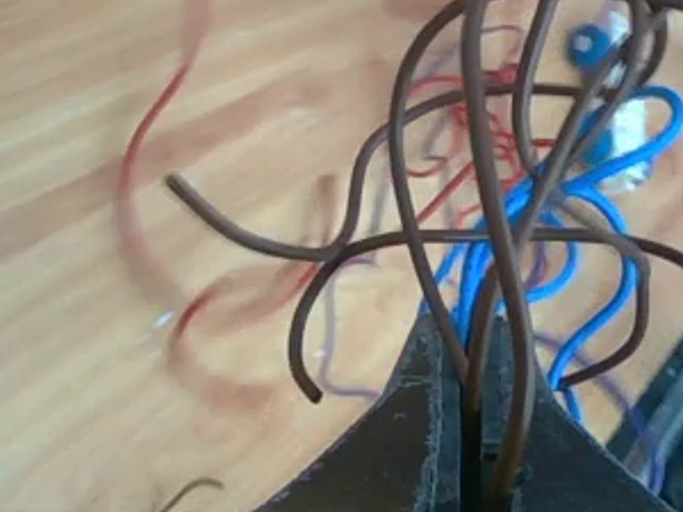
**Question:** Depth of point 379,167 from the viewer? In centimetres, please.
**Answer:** 47.3 cm

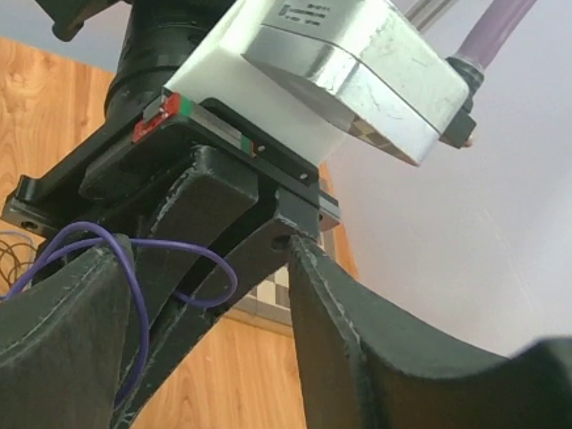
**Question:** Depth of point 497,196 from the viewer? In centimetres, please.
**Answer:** 74.5 cm

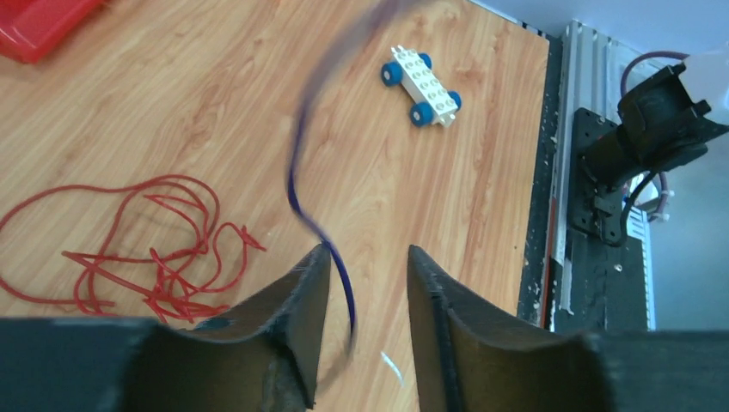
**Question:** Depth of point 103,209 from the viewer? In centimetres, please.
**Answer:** 31.2 cm

